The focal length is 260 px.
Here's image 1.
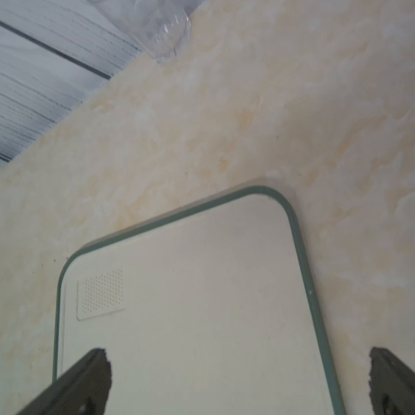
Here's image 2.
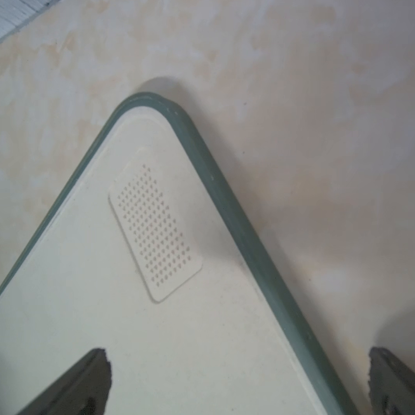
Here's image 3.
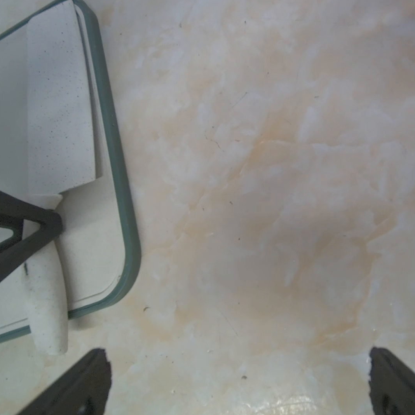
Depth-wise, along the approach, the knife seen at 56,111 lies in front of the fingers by 17.7 cm.
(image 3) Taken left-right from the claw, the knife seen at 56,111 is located 16.9 cm to the left.
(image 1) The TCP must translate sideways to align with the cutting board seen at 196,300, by 4.3 cm to the left.
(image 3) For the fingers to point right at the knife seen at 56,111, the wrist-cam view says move up.
